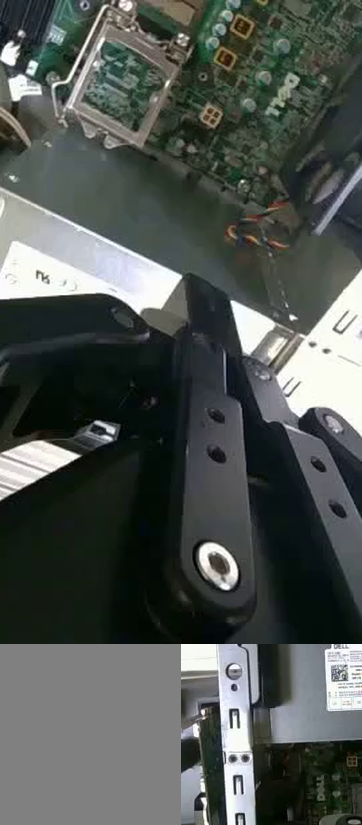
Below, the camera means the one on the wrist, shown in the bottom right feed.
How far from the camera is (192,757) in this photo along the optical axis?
1.307ft

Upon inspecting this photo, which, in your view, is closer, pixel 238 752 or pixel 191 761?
pixel 238 752

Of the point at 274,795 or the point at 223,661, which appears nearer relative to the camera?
the point at 223,661

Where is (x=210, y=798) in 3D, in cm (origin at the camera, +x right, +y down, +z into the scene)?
(-4.9, 5.2, 32.7)

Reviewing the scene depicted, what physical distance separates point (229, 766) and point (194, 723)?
0.095 metres

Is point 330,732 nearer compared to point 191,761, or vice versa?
point 330,732

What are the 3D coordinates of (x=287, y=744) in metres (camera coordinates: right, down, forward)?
(0.015, 0.009, 0.336)

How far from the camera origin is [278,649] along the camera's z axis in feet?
0.722

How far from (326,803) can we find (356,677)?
192 mm

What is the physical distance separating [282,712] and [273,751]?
0.092 meters

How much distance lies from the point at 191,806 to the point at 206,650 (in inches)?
6.28

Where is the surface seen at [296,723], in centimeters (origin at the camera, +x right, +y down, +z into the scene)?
(1.5, -0.7, 22.5)

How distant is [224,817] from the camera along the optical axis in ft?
1.158

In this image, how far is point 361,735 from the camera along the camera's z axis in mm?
220

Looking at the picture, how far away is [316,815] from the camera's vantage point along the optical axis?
37.0cm

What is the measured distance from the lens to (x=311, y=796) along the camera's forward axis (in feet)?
1.244

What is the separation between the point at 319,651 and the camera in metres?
0.216

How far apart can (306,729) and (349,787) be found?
0.163 metres

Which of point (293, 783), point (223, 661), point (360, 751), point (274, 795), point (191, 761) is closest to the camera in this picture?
point (223, 661)

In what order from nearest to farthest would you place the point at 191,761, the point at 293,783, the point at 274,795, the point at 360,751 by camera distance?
the point at 274,795 → the point at 293,783 → the point at 360,751 → the point at 191,761

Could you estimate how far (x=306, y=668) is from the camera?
0.719 ft

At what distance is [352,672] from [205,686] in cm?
20.8

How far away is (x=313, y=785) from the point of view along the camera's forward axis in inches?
14.83
